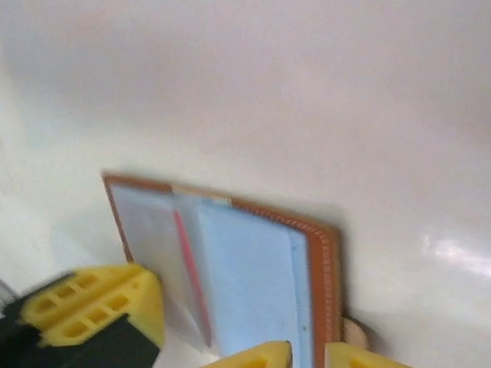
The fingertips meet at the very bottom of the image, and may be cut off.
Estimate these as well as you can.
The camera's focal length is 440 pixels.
<question>Looking down the gripper's axis, how far ahead of the tips is the holder at <327, 262>?</question>
<answer>about 6.9 centimeters</answer>
<question>Verify: TCP axis passes within 1 centimeter of the holder at <327, 262>. True or false?</question>
<answer>false</answer>
